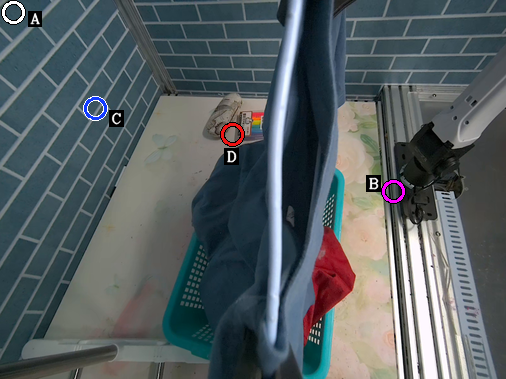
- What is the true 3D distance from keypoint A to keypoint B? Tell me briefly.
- Close to 80.5 centimeters.
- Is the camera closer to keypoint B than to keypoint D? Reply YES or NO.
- YES
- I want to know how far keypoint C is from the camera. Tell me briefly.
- Estimated at 56.3 centimeters.
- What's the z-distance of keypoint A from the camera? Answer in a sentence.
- It's about 41.7 centimeters away.
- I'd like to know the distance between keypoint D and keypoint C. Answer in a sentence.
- They're about 33.9 centimeters apart.
